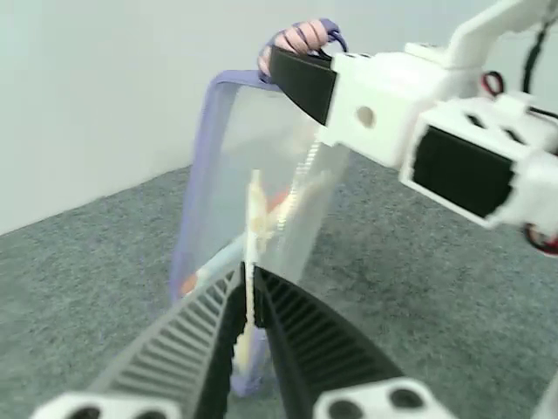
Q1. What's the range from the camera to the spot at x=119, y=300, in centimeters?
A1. approximately 36.2 cm

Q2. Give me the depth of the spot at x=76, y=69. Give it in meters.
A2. approximately 0.460 m

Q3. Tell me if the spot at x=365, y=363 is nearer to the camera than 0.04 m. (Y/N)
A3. N

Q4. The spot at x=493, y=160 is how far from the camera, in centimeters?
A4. approximately 13.6 cm

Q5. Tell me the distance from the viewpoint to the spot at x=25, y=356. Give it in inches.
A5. approximately 12.2 in

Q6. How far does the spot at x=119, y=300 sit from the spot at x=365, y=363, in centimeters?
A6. approximately 32.5 cm

